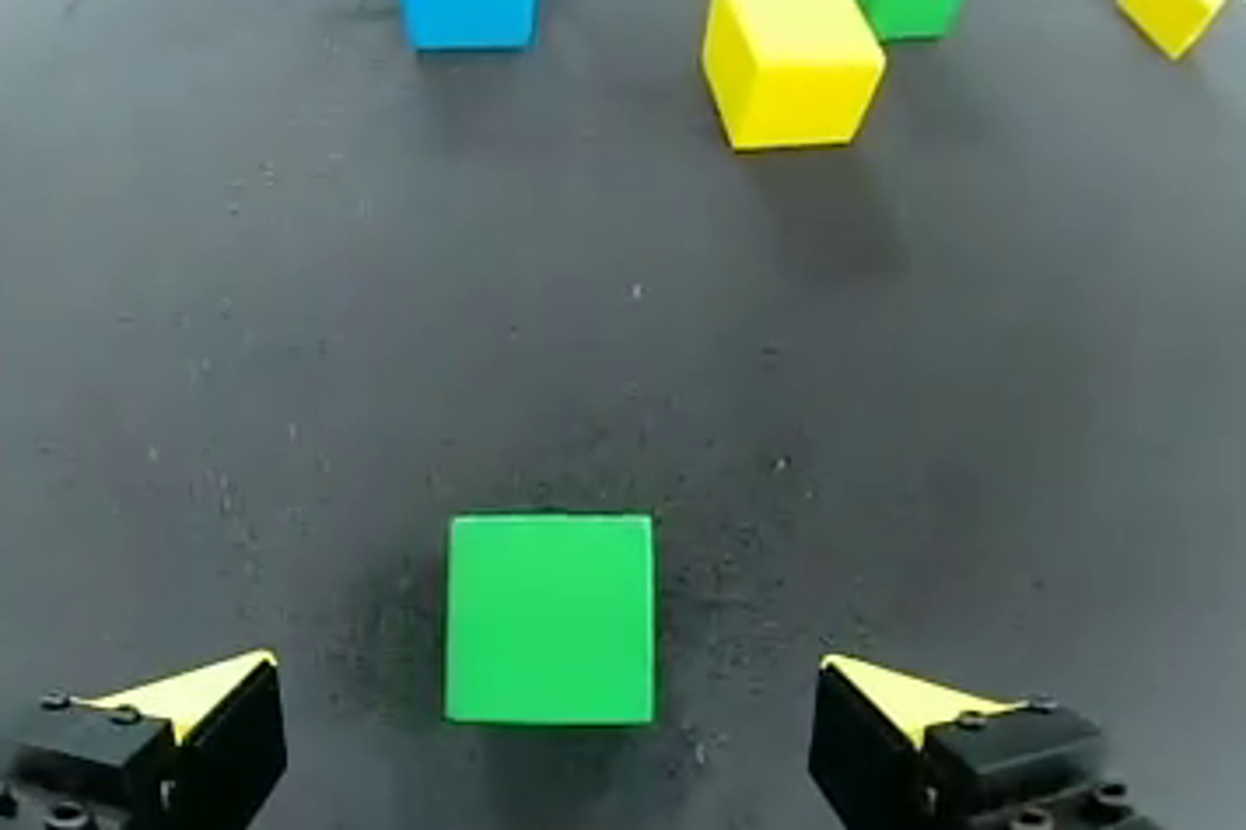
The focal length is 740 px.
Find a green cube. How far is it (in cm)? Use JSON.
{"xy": [547, 590], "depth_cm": 10.8}
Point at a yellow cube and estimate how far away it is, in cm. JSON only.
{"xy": [796, 57], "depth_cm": 13.5}
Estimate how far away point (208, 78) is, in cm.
17.8
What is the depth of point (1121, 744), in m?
0.114
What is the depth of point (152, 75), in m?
0.181
